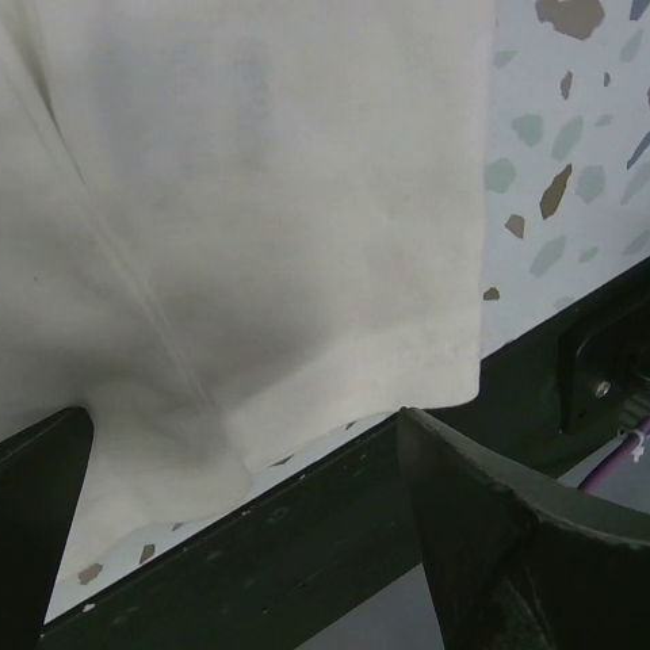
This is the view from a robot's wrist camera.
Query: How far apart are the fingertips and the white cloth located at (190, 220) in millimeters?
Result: About 55 mm straight-line.
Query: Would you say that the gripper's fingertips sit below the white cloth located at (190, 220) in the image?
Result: Yes.
